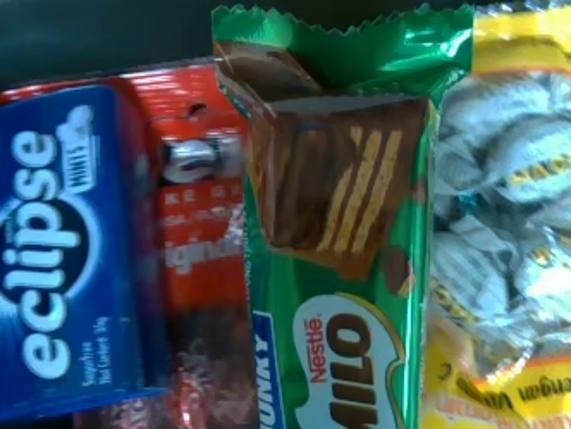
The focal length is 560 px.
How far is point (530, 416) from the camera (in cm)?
13.2
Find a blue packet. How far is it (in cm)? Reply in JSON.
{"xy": [73, 281], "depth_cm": 12.5}
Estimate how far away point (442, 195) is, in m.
0.133
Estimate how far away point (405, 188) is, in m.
0.073
